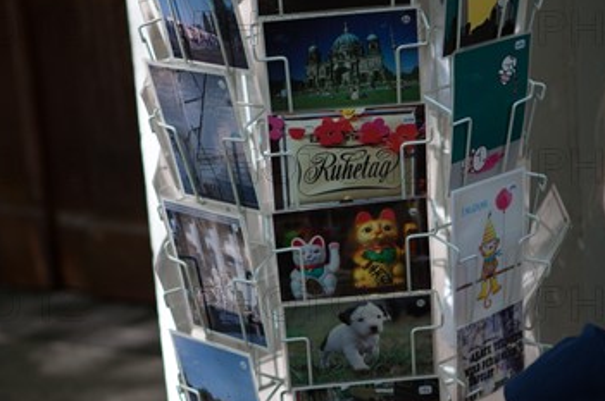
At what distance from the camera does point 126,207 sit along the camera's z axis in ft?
13.3

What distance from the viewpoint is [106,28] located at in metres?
3.92

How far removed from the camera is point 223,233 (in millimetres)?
1791

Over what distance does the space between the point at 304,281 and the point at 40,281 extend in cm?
263

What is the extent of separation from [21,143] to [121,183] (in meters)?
0.33

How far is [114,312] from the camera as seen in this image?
13.7 ft

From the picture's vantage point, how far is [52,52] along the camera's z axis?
13.3ft

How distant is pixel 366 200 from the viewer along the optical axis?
1.74 m

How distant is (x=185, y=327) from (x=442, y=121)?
0.44 meters

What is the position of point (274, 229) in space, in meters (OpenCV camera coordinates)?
(-0.03, 0.03, 1.73)

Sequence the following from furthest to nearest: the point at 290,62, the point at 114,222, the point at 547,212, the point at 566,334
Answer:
the point at 114,222 > the point at 566,334 > the point at 547,212 > the point at 290,62

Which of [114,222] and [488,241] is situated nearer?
[488,241]

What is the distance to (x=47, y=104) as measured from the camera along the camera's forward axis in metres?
4.10

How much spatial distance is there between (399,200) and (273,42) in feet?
0.79

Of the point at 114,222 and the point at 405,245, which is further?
the point at 114,222

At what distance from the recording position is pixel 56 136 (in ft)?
13.5

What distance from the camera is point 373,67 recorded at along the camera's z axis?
1701 millimetres

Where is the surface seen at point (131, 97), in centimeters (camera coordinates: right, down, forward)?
(-44, -27, 393)

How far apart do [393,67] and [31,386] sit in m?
2.34

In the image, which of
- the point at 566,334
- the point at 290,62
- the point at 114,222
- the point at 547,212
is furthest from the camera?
the point at 114,222

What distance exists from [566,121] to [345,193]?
2.43 feet

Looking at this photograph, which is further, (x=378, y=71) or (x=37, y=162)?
(x=37, y=162)

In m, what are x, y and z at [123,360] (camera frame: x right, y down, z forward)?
(-0.46, 0.42, 3.92)
